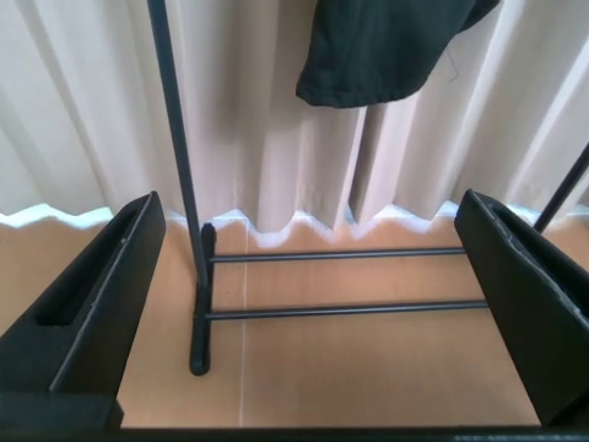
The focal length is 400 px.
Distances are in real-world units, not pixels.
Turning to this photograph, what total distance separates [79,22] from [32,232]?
2.221ft

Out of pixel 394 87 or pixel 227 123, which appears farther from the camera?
pixel 227 123

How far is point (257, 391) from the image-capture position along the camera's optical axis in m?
0.82

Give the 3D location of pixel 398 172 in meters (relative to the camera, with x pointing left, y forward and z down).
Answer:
(-0.279, 1.096, -0.132)

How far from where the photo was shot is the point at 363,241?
113.6 centimetres

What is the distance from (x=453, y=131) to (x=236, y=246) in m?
0.62

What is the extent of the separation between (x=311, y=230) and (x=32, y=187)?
0.78m

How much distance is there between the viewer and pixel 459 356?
35.26 inches

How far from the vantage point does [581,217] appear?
4.055 feet

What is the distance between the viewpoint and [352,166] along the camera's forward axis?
0.99m

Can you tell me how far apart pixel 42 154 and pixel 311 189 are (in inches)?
27.05

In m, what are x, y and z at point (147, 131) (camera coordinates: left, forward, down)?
(0.353, 0.950, -0.213)

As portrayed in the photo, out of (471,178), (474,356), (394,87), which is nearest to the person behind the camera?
(394,87)

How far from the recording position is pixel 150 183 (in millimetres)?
1075

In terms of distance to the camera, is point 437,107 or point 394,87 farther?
point 437,107

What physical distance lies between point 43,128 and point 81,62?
0.23 m

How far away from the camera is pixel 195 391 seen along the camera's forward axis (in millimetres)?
810

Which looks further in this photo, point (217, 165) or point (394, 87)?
point (217, 165)

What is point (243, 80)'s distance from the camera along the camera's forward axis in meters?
0.86

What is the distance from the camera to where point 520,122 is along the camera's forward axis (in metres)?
0.96

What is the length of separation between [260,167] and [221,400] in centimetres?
52.8

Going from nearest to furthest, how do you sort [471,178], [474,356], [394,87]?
1. [394,87]
2. [474,356]
3. [471,178]

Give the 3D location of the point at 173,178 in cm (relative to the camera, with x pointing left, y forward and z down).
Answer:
(32.4, 106.1, -11.3)
